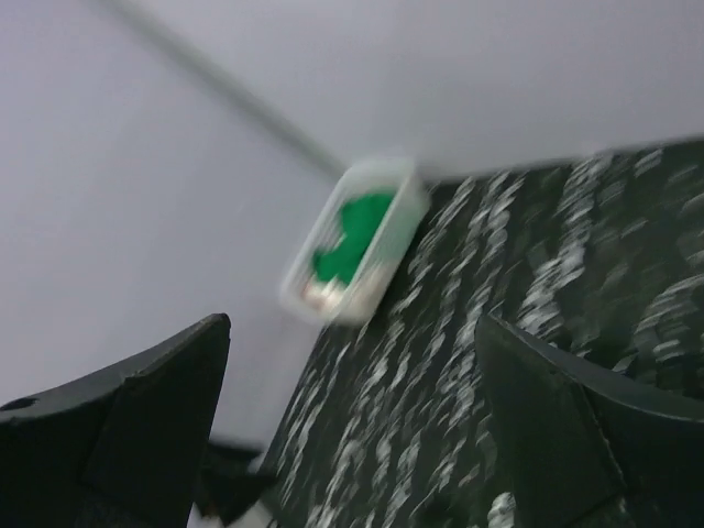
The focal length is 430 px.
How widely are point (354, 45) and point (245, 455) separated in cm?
61.4

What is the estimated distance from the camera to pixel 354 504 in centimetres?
66.2

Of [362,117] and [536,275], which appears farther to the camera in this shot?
[362,117]

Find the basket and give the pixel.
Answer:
(363, 248)

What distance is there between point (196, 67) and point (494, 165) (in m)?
0.598

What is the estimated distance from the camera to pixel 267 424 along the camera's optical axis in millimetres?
944

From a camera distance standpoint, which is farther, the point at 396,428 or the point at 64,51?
the point at 64,51

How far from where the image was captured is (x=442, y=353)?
664 millimetres

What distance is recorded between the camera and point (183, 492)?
0.358 ft

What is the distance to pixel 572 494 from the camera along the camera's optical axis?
0.277 ft

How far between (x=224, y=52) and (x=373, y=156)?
1.152 ft

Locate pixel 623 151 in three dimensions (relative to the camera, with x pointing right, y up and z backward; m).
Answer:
(0.366, 0.161, -0.586)

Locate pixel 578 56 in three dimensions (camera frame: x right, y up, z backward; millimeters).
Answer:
(269, 258, -517)

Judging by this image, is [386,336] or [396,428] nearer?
[396,428]

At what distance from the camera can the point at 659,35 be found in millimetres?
454

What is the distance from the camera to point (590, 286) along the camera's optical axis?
1.758 ft

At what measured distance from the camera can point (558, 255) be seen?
1.934 feet

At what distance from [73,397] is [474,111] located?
0.701m
